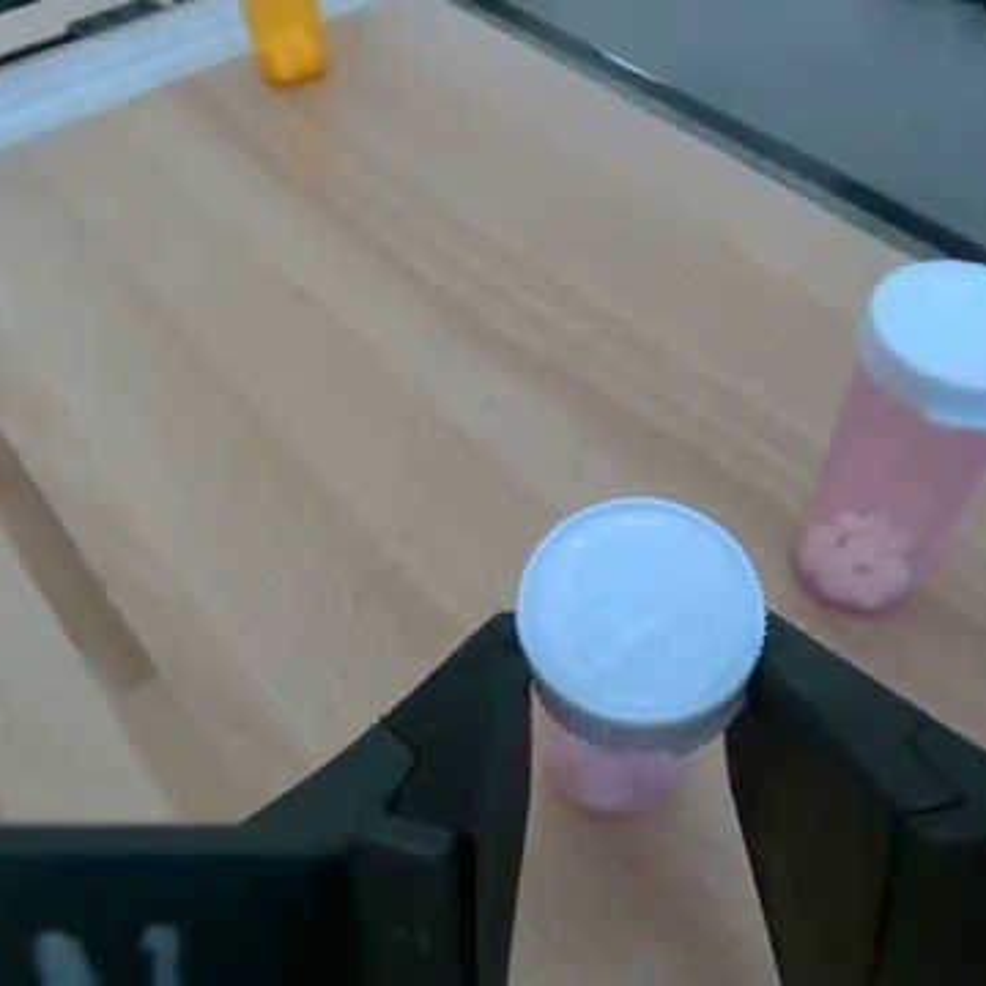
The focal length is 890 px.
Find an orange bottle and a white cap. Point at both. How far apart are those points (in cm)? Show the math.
Orange bottle: at (283, 45), depth ≈ 27.4 cm
White cap: at (642, 601), depth ≈ 9.7 cm
Gap in the image plane ≈ 17.6 cm
Depth gap = 27.4 − 9.7 = 17.7 cm
Straight-line distance = √(gap in the image plane² + depth gap²) = √(17.6² + 17.7²) = 25.0 cm
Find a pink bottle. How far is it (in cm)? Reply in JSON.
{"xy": [965, 340], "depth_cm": 12.2}
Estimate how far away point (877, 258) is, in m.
0.23
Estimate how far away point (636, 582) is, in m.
0.10
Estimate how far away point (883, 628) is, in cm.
16.2
